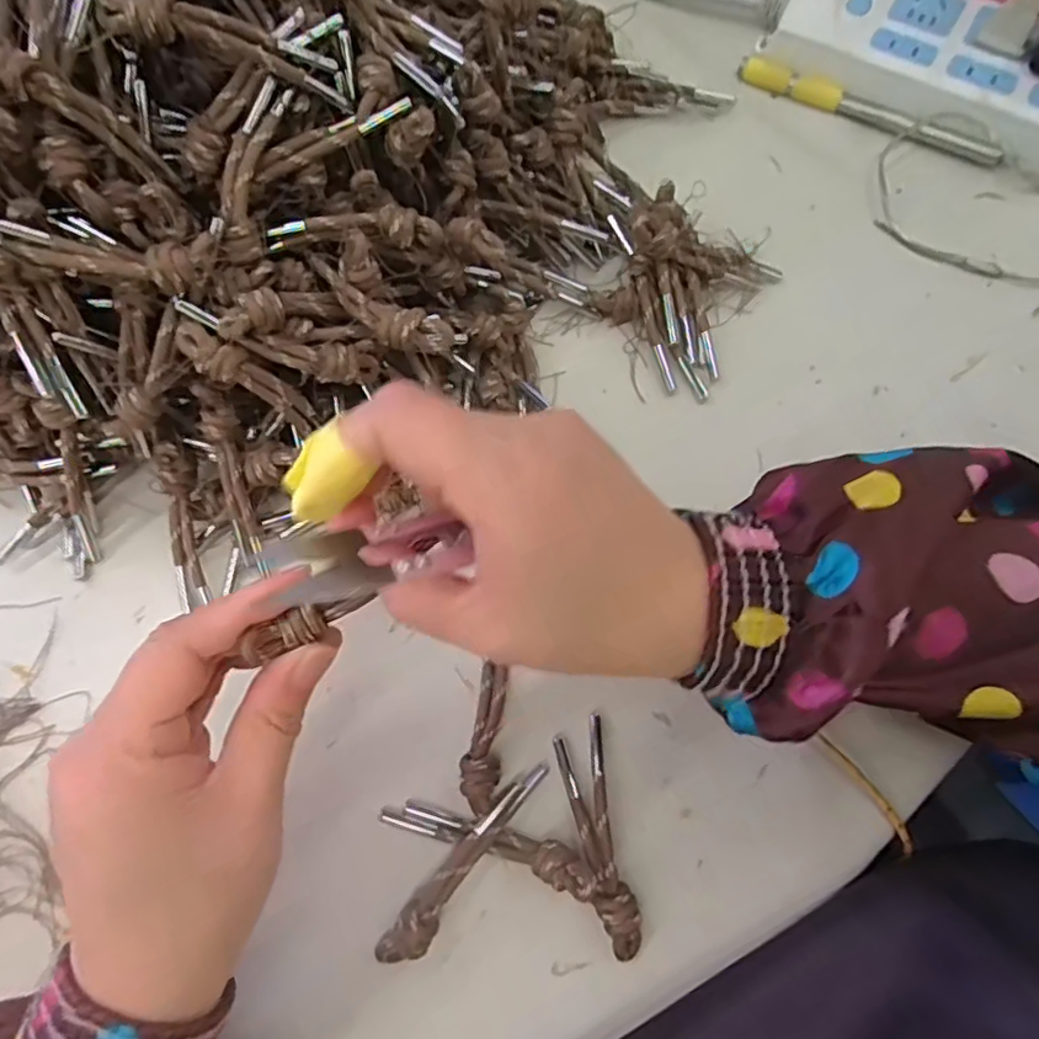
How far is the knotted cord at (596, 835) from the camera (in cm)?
27.2
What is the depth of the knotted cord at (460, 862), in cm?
26.8
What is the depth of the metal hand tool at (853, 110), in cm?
38.4
